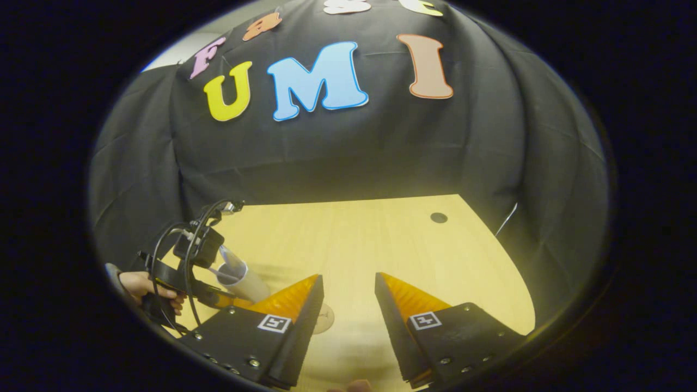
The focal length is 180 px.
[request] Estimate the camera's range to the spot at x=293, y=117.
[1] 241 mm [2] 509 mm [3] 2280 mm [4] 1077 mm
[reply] [2] 509 mm
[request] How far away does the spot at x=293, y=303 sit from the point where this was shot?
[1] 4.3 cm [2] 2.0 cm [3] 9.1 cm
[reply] [3] 9.1 cm
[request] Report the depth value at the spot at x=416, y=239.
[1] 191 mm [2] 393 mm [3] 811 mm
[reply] [2] 393 mm
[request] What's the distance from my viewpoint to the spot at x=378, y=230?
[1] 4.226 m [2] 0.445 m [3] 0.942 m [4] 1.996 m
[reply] [2] 0.445 m
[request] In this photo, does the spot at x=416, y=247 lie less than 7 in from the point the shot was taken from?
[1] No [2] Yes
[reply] [1] No
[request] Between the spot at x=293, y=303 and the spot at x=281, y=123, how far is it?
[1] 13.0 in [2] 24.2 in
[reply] [2] 24.2 in
